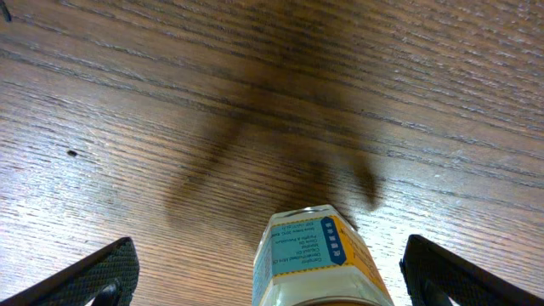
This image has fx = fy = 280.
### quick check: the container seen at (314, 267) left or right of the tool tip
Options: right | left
right

